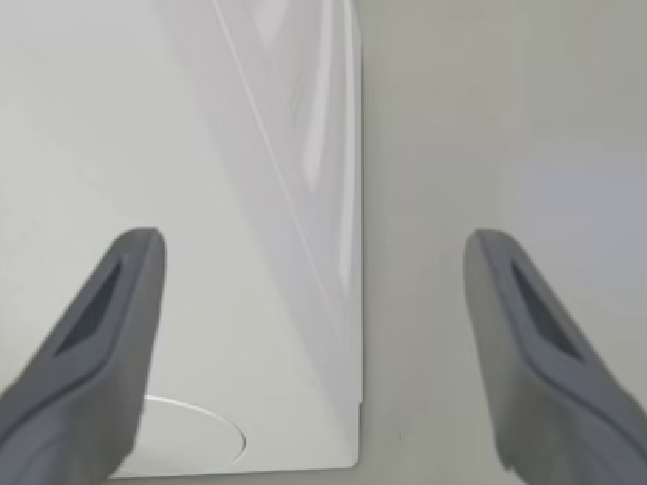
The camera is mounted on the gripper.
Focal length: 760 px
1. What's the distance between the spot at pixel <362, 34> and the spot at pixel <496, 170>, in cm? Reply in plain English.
The real-world distance between the spot at pixel <362, 34> and the spot at pixel <496, 170> is approximately 20.9 centimetres.
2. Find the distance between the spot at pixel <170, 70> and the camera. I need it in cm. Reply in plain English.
The depth of the spot at pixel <170, 70> is 20.8 centimetres.
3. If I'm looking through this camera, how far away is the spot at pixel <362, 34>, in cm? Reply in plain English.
The spot at pixel <362, 34> has a depth from the camera of 69.3 centimetres.
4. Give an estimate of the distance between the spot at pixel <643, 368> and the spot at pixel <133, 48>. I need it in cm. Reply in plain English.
As the crow flies, the spot at pixel <643, 368> to the spot at pixel <133, 48> is 36.6 centimetres.
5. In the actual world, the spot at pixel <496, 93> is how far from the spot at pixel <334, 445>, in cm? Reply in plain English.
Between the spot at pixel <496, 93> and the spot at pixel <334, 445>, the distance is 33.4 centimetres.
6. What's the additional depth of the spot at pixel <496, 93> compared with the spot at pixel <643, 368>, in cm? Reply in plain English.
Behind the spot at pixel <643, 368>, at a greater camera distance, sits the spot at pixel <496, 93>, by 16.0 centimetres.
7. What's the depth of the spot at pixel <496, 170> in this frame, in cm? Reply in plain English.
The range from the camera to the spot at pixel <496, 170> is 56.7 centimetres.
